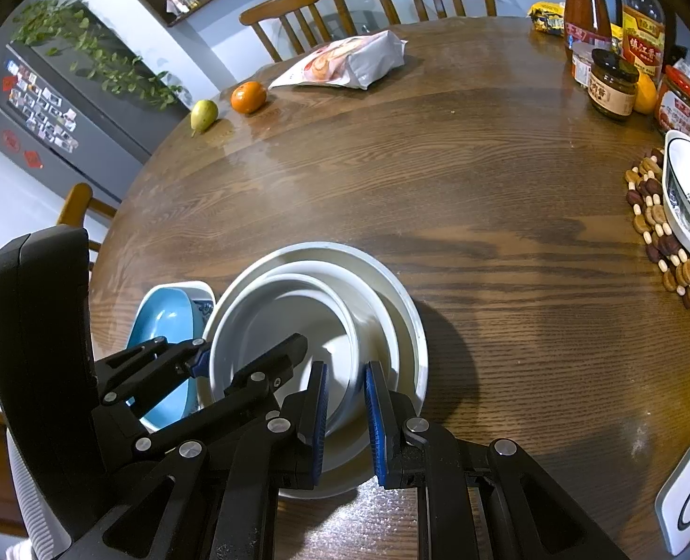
the point at (x=332, y=297) depth (from camera) (cm): 12.8
farthest of the point at (x=499, y=240) and the point at (x=291, y=333): point at (x=499, y=240)
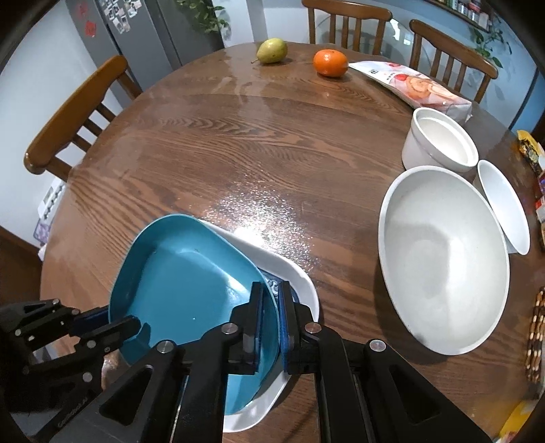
the point at (x=203, y=268) depth (from camera) (cm): 14.6
farthest of the point at (x=427, y=151) and the point at (x=345, y=83): point at (x=345, y=83)
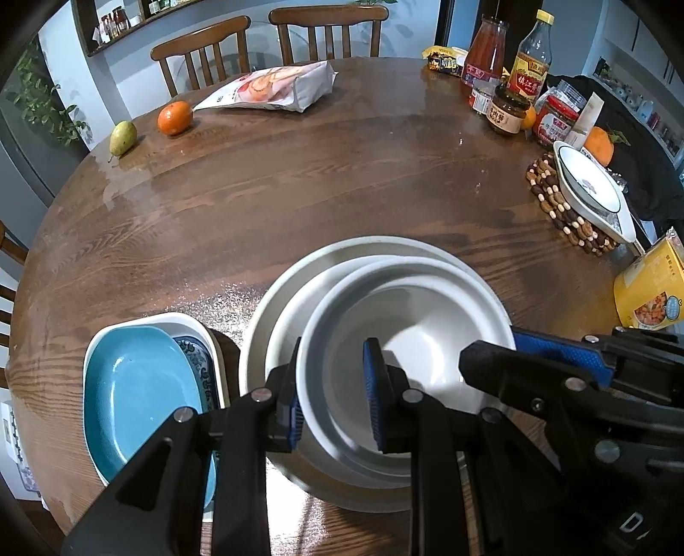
the point at (x=228, y=225) depth (from camera) (cm): 22.4
farthest of the point at (x=411, y=353) and the point at (x=268, y=214): point at (x=268, y=214)
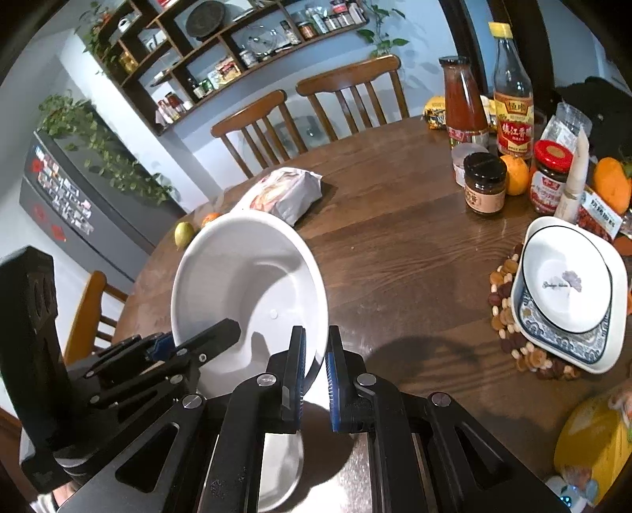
the point at (x=372, y=161) depth (from camera) (cm): 44.4
farthest of the point at (x=281, y=403) and the point at (x=401, y=366): point at (x=401, y=366)
